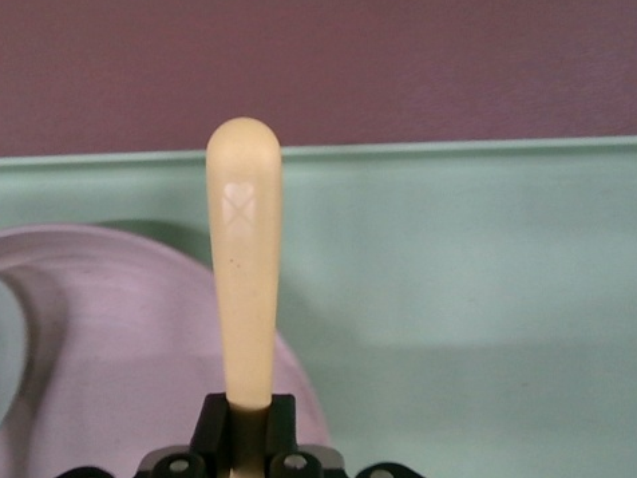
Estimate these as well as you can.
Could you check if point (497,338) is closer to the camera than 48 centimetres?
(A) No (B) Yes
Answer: (B)
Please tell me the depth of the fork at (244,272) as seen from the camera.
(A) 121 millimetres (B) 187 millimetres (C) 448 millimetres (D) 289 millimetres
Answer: (A)
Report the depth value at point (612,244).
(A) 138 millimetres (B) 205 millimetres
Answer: (B)
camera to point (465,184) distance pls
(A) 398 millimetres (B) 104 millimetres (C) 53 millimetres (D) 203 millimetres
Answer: (D)
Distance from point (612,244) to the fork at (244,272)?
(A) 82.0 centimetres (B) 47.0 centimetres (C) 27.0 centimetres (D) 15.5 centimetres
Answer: (D)
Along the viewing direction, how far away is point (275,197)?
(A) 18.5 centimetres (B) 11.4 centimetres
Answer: (B)
